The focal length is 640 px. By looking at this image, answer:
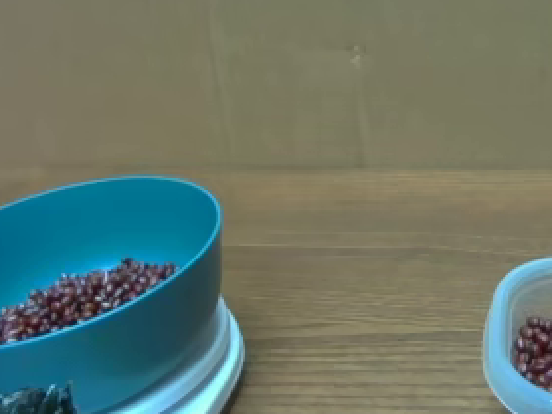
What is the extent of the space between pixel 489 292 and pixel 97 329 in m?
0.258

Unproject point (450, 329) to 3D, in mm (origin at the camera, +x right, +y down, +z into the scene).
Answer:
(111, 78, 398)

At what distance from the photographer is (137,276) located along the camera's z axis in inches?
16.41

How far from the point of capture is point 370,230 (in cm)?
53.4

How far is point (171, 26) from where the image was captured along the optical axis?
664 millimetres

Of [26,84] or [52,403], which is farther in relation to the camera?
[26,84]

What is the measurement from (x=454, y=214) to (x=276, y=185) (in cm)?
19.0

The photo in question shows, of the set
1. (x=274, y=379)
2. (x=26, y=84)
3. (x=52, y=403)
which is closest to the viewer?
(x=52, y=403)

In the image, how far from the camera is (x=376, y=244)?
512 mm

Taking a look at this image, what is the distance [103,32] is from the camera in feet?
2.281

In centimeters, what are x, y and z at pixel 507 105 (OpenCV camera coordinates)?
(21.5, -9.4, 56.9)

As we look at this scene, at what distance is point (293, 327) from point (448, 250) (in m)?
0.139

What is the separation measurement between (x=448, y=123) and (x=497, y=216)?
0.396 feet

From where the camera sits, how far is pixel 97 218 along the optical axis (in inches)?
17.21

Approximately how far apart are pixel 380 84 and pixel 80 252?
316mm

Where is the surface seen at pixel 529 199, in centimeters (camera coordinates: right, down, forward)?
(22.1, -0.7, 53.4)

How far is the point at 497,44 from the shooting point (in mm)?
550

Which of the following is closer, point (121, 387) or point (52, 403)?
point (52, 403)

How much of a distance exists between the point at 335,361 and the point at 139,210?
15.7cm

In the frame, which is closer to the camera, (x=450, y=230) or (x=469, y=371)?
(x=469, y=371)

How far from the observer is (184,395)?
1.139 feet

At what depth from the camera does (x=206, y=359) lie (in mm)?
359

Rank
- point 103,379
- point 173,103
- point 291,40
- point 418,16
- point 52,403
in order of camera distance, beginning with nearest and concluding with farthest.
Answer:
point 52,403 < point 103,379 < point 418,16 < point 291,40 < point 173,103
